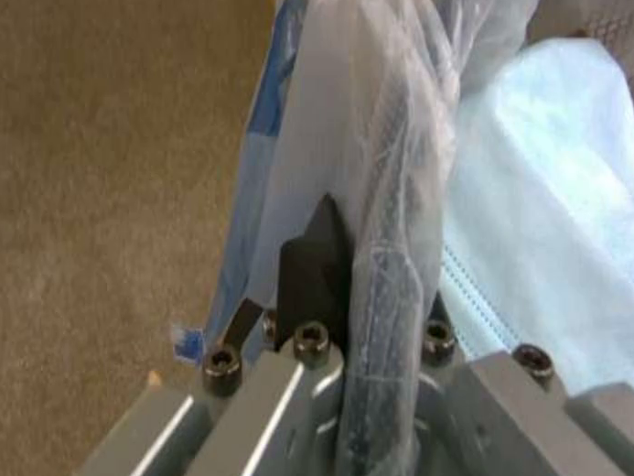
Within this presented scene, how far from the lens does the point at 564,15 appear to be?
0.156 meters

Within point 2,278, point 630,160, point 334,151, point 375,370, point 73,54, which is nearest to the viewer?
point 375,370

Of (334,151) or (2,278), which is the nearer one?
(334,151)

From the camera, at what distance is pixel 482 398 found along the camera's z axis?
0.081 m

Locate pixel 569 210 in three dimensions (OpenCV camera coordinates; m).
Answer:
(0.069, -0.006, 0.123)

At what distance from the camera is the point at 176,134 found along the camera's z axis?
0.592m

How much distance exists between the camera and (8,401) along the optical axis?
16.79 inches

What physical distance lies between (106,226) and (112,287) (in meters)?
0.062

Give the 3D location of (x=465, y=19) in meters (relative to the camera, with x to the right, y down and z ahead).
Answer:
(0.033, -0.037, 0.101)

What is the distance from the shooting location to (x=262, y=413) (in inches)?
2.99

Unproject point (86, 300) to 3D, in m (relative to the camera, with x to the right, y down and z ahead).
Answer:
(-0.250, 0.051, 0.480)

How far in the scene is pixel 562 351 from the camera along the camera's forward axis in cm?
12.2

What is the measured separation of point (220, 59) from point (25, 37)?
0.268 metres

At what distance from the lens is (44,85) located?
584 millimetres

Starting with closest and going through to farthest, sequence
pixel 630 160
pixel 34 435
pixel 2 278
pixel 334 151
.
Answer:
pixel 334 151
pixel 630 160
pixel 34 435
pixel 2 278

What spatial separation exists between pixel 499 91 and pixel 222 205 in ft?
1.535

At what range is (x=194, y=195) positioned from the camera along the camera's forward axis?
1.840 feet

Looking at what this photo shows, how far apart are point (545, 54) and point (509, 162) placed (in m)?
0.033

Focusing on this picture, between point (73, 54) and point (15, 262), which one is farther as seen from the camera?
point (73, 54)

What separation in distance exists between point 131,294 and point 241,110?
25.0 centimetres

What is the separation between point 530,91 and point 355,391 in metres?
0.085

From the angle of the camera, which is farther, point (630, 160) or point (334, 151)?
point (630, 160)

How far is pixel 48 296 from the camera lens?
47.4 centimetres
